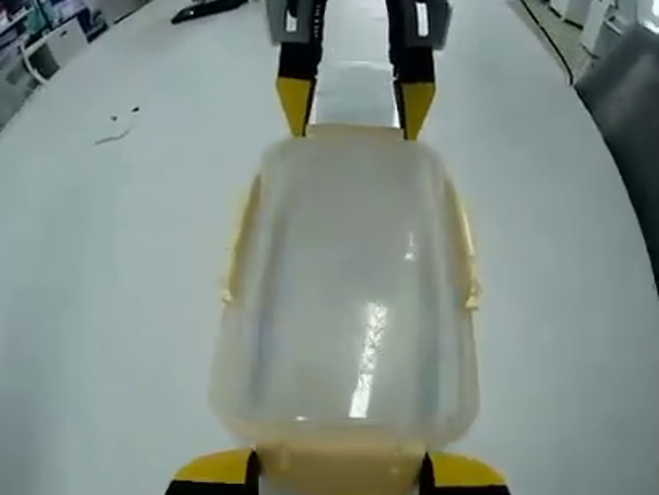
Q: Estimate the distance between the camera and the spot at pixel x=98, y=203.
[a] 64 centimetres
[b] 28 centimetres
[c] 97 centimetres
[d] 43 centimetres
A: [b]
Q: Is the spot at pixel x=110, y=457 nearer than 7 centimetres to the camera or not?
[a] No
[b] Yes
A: [a]
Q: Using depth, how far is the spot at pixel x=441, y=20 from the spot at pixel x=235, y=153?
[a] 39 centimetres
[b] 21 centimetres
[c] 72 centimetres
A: [b]
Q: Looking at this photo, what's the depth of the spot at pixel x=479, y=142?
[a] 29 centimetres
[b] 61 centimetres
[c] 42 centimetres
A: [a]
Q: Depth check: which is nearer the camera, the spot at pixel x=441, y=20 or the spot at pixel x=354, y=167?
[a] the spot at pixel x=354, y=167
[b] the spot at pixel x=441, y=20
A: [b]
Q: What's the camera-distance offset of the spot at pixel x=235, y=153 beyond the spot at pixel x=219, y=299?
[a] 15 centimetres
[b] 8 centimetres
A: [b]
